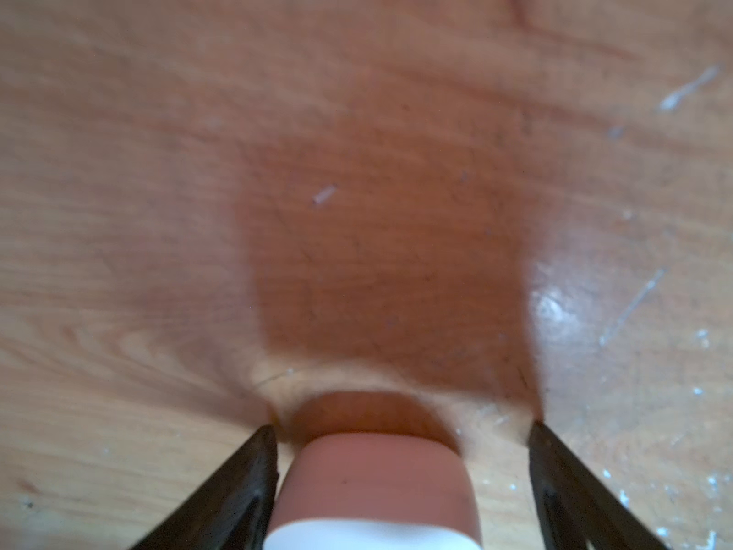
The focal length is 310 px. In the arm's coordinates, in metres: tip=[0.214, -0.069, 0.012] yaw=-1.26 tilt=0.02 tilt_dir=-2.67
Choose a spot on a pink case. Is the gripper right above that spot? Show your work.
Pink case: at (374, 475)
Going straight down, the gripper lands at: (401, 440)
Error right in the picture ≈ -0.007 m
Error up in the picture ≈ 0.007 m, ignoring height (the point only appears below the landing spot because of the viewpoint)
Picture right, in the arm's axes = (cos(yaw), sin(yaw)) = (cos(-1.26), sin(-1.26)) = (0.306, -0.952)
Picture up, in the arm's axes = (-sin(yaw), cos(yaw)) = (0.952, 0.306)
Move = error right × picture right + error up × picture up = -0.007 × (0.306, -0.952) + 0.007 × (0.952, 0.306) = (0.005, 0.009) m
New position = tip + move = (0.214, -0.069) + (0.005, 0.009) = (0.219, -0.060) m
Length of the move = √(0.005² + 0.009²) = 0.010 m
Lined up (within 0.02 m)? 0.010 < 0.02, so yes
